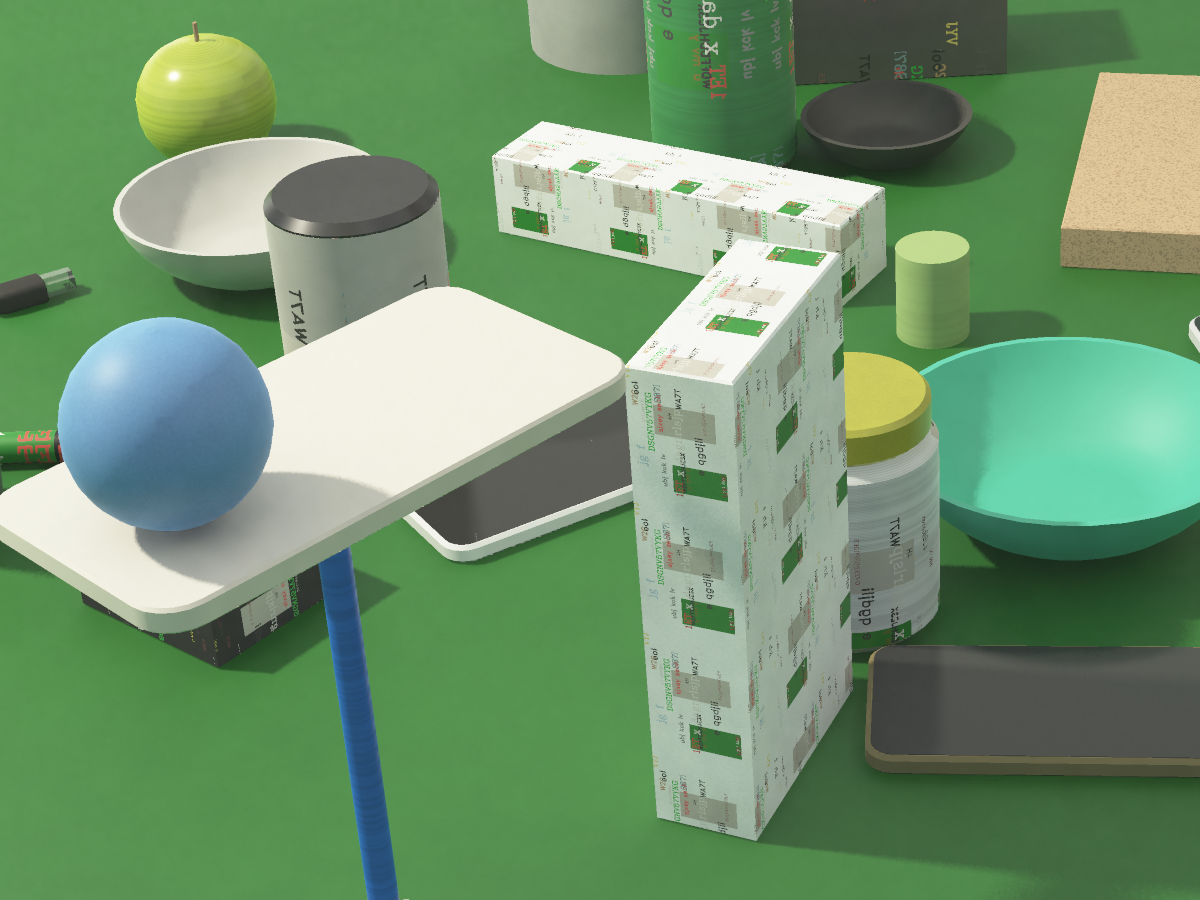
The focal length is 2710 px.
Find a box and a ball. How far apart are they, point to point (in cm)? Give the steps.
Box: pixel (679, 203), depth ~ 127.0 cm
Ball: pixel (165, 424), depth ~ 69.4 cm
Offset in the image plane ~ 18.4 cm
Depth offset = 127.0 - 69.4 = 57.6 cm
Distance = sqrt(offset in the image plane**2 + depth offset**2) = sqrt(18.4**2 + 57.6**2) = 60.5 cm
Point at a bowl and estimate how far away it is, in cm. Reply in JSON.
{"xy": [1067, 445], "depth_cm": 111.7}
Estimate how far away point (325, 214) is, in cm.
111.5
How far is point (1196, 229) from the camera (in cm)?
124.3
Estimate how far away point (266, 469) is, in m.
0.755
